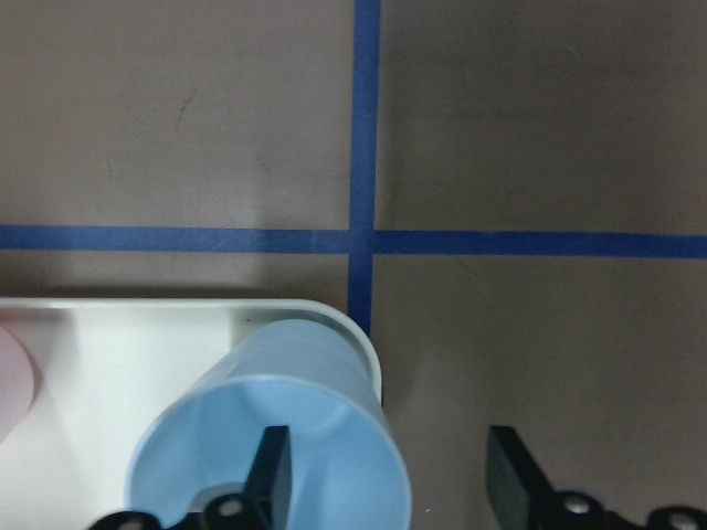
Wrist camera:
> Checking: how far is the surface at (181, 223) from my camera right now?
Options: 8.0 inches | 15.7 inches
8.0 inches
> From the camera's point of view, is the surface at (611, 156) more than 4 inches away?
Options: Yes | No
Yes
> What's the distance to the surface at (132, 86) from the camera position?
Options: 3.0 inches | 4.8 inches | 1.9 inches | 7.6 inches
7.6 inches
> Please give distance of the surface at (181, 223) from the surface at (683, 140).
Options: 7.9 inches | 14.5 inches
7.9 inches
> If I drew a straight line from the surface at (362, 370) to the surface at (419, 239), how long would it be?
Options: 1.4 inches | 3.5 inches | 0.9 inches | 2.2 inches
2.2 inches
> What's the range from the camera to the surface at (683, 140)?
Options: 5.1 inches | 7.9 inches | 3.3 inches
7.9 inches
